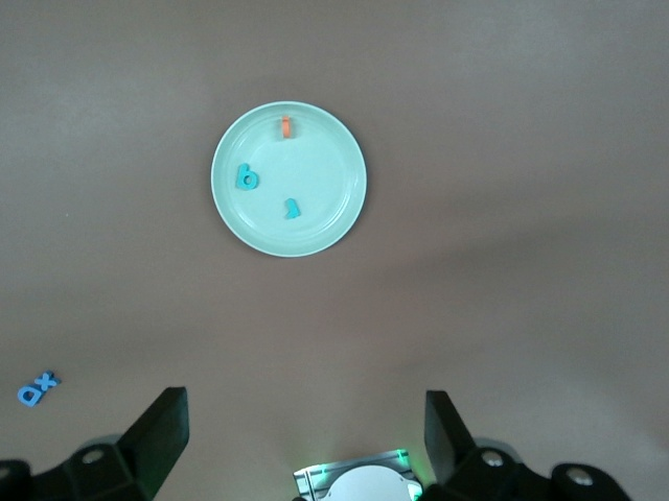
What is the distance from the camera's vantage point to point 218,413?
63.8cm

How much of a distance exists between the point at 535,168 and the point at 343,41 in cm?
31.3

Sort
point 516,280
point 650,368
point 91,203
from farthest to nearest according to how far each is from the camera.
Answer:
point 650,368, point 516,280, point 91,203

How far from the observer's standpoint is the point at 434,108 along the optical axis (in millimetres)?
529

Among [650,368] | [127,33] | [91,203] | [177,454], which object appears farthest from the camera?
[650,368]

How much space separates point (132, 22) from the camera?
18.75 inches

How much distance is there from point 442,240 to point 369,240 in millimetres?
106

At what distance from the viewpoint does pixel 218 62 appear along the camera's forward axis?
0.496m

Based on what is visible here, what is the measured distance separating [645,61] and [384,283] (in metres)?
0.457

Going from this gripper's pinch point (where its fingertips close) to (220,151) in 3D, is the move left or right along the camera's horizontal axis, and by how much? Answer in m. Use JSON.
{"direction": "left", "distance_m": 0.135}

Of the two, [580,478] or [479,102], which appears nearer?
[580,478]

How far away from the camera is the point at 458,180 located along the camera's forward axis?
55.9cm

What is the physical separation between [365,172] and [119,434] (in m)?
0.559

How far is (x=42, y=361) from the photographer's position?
0.590 metres

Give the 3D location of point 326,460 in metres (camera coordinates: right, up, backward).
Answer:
(-0.018, -0.354, -0.680)

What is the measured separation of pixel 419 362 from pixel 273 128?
0.412 metres

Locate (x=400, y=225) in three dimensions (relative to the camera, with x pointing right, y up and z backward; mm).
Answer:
(90, 37, -571)

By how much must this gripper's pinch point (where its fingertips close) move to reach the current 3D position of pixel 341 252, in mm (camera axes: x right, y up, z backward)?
(17, 60, -411)

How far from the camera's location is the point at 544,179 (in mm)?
567

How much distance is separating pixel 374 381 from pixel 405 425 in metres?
0.103

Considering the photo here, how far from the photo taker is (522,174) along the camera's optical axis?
22.16 inches

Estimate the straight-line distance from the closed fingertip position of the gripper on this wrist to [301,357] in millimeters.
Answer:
469

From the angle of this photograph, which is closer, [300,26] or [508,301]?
[300,26]

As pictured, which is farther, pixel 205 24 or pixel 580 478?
pixel 205 24

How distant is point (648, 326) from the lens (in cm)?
64.9

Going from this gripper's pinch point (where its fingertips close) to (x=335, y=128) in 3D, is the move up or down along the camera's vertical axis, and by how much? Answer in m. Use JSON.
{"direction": "up", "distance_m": 0.216}

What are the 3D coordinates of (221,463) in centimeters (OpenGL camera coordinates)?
(-19.3, -35.2, -66.6)
